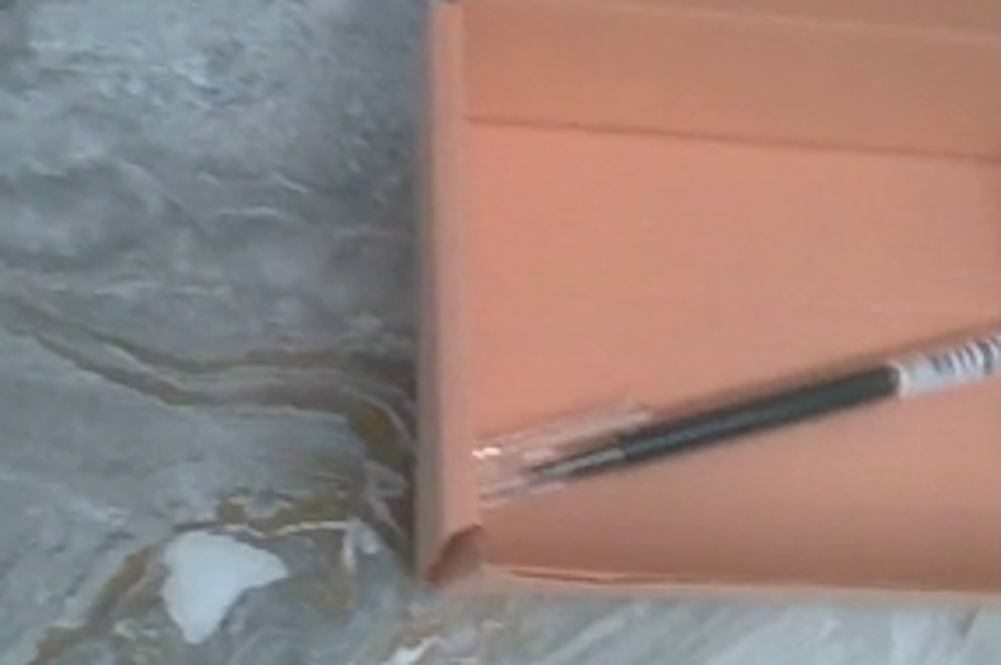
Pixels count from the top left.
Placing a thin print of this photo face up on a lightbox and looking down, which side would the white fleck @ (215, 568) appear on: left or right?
left
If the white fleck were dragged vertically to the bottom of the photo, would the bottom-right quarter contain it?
no
